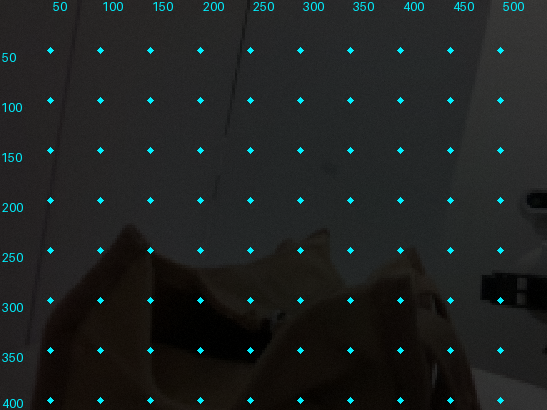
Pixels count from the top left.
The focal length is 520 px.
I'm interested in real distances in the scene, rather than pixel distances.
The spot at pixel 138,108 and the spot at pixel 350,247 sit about 39 centimeters from each other.
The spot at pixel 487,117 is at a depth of 114 centimeters.
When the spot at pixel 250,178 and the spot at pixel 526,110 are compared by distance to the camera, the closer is the spot at pixel 250,178.
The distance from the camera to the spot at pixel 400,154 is 82 centimeters.
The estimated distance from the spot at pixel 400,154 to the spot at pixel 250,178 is 25 centimeters.
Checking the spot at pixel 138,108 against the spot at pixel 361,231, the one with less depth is the spot at pixel 138,108.
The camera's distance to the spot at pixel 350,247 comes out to 84 centimeters.
